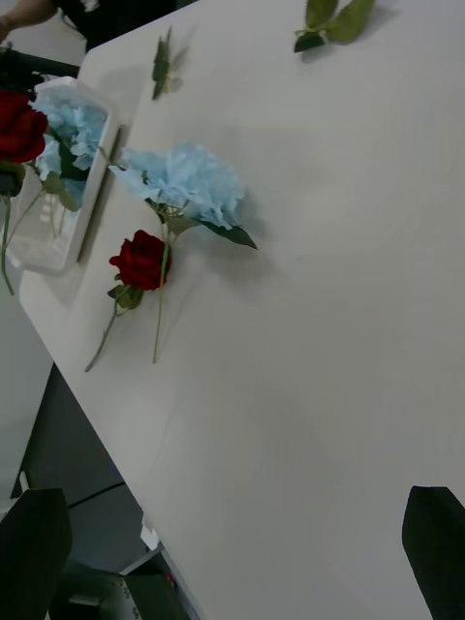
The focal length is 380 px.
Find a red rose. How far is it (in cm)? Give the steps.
Position in the image: (140, 262)
Endpoints: (133, 286), (139, 231)
Size in pixels = sqrt((139 - 133)**2 + (286 - 231)**2) = 55 px
Physical size ~ 7.7 cm
Depth = focal length * physical size / size in pixels = 380 * 7.7 / 55 = 53.2 cm
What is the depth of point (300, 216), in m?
0.386
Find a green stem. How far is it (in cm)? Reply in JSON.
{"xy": [167, 244], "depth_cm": 53.6}
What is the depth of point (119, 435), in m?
0.579
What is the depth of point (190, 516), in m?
0.437
